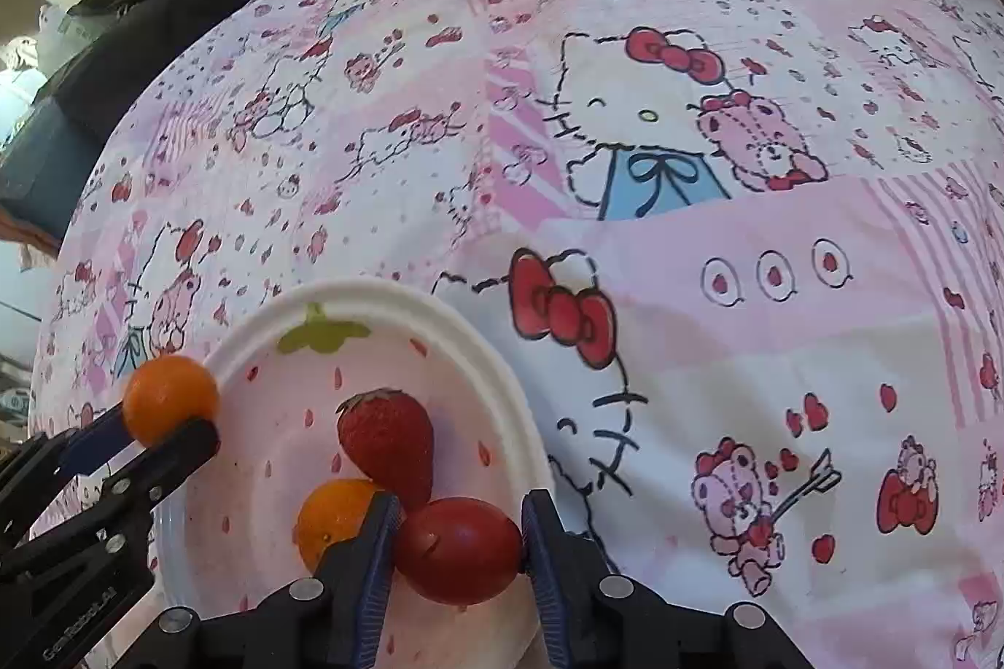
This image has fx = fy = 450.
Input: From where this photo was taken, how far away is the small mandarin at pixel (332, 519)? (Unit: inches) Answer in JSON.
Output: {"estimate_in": 5.7}
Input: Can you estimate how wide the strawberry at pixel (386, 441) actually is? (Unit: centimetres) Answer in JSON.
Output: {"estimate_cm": 4.1}
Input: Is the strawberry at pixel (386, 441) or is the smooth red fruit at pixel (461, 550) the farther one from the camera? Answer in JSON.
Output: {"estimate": "strawberry"}
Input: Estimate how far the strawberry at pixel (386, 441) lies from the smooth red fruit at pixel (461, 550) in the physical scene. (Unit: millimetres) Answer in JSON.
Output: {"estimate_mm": 64}
